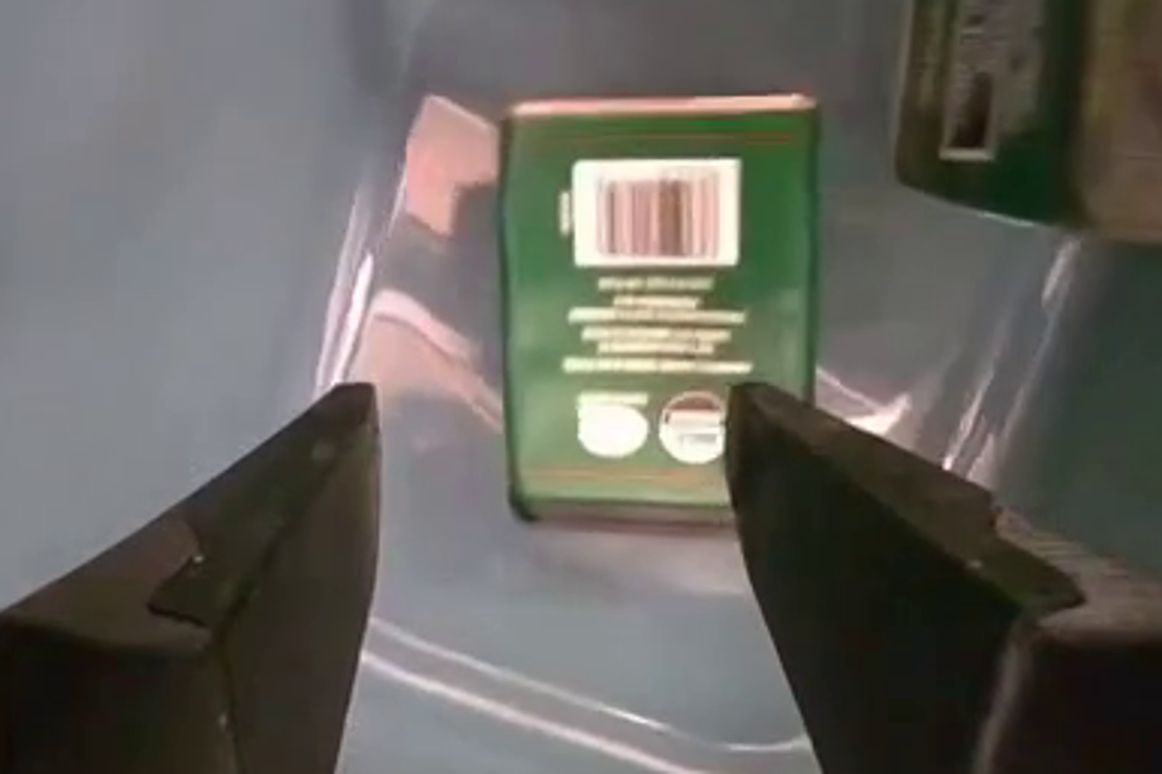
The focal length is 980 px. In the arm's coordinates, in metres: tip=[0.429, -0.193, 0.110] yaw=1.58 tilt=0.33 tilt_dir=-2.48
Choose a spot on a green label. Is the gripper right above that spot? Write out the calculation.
Green label: at (657, 206)
Going straight down, the gripper lands at: (605, 312)
Gap right in the image ≈ 0.009 m
Gap up in the image ≈ 0.021 m
Image right, in the arm's axes = (cos(yaw), sin(yaw)) = (cos(1.58), sin(1.58)) = (-0.009, 1.000)
Image up, in the arm's axes = (-sin(yaw), cos(yaw)) = (-1.000, -0.009)
Move = gap right · image right + gap up · image up = 0.009 · (-0.009, 1.000) + 0.021 · (-1.000, -0.009) = (-0.021, 0.009) m
Goal = tip + move = (0.429, -0.193) + (-0.021, 0.009) = (0.408, -0.184) m
Length of the move = √((-0.021)² + 0.009²) = 0.023 m
Lined up (within 0.02 m)? 0.023 ≥ 0.02, so no
